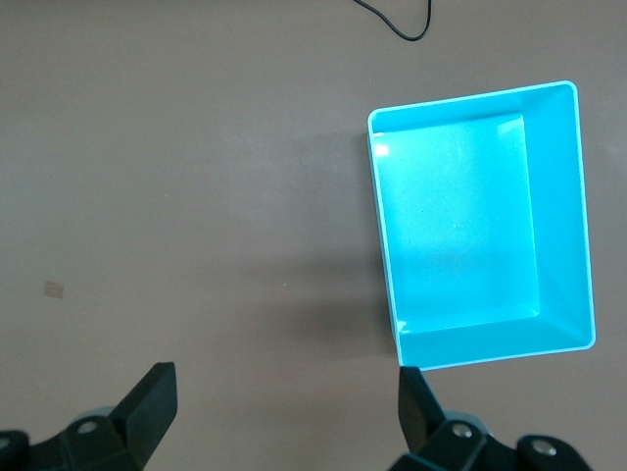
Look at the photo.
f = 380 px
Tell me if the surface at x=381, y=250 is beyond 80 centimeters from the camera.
nope
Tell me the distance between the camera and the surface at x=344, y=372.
57.4 centimeters
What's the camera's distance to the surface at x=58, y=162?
55.3 centimeters
